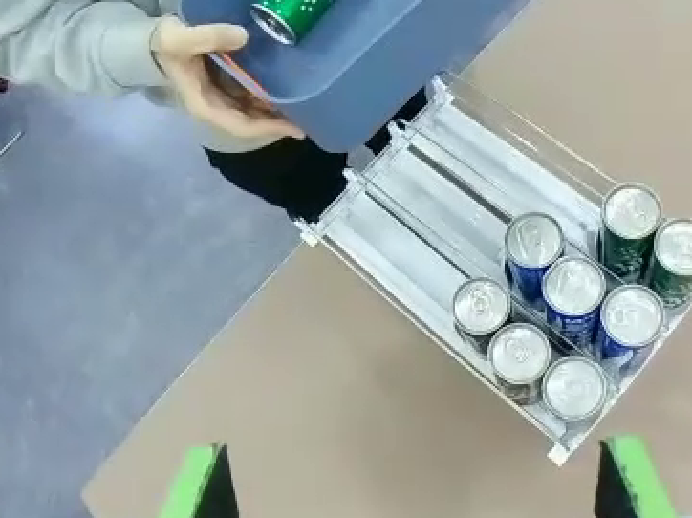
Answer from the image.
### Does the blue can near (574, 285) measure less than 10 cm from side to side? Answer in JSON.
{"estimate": true}

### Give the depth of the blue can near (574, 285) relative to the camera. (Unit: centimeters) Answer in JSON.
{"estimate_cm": 55.1}

